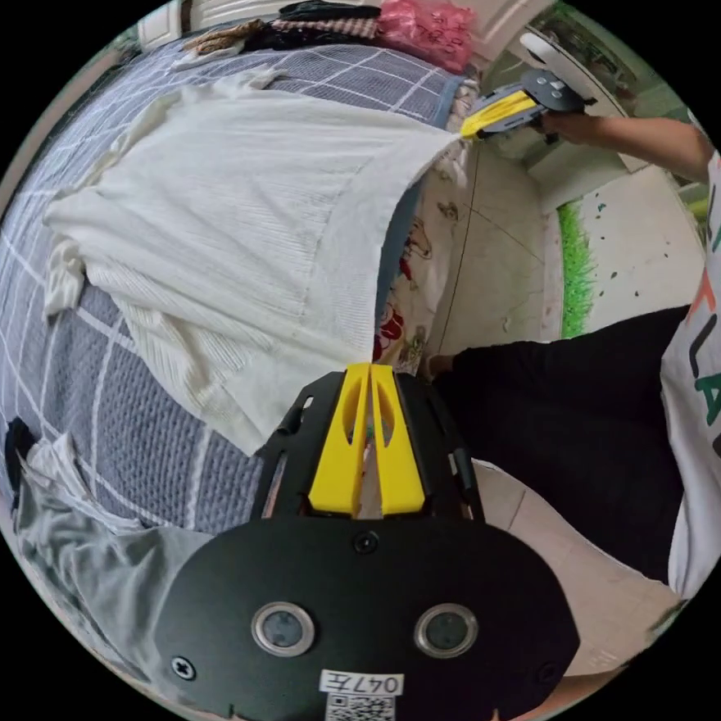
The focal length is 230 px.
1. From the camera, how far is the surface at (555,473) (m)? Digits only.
0.233
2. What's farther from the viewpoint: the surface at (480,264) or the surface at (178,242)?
surface at (480,264)
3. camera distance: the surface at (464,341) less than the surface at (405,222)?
no
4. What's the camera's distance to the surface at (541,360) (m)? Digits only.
0.348
